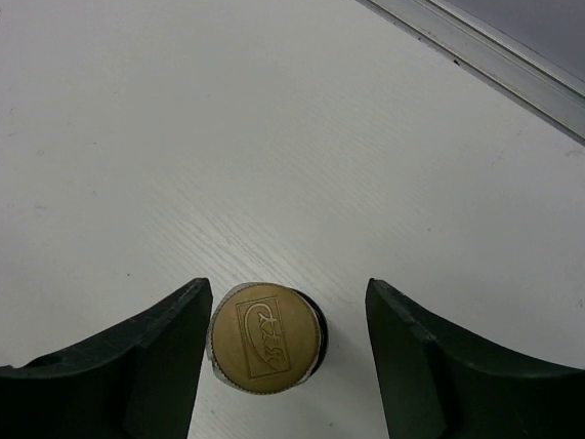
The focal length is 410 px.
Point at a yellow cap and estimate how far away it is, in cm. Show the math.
Position in the image: (263, 334)
Endpoints: (211, 328), (318, 349)
Span in pixels = √((318 - 211)² + (349 - 328)²) = 109 px
Actual span ≈ 2.8 cm
Depth = focal length × actual span / span in pixels = 410 × 2.8 / 109 = 10.5 cm
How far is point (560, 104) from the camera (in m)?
0.28
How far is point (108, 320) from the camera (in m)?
0.26
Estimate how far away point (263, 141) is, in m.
0.28
